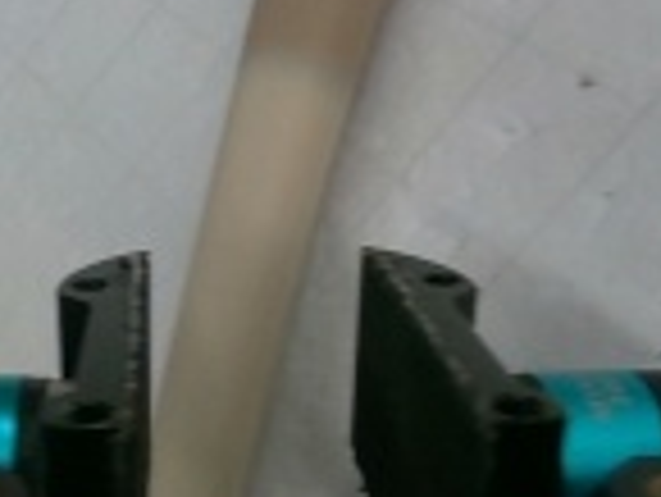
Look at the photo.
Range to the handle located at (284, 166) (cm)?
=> 12.6 cm.
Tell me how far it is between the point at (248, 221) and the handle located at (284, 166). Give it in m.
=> 0.009 m.
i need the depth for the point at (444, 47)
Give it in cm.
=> 13.9 cm.
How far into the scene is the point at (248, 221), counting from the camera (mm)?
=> 123 mm.
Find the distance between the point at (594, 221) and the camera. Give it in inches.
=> 4.8 in.
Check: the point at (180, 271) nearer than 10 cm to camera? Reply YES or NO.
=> NO.
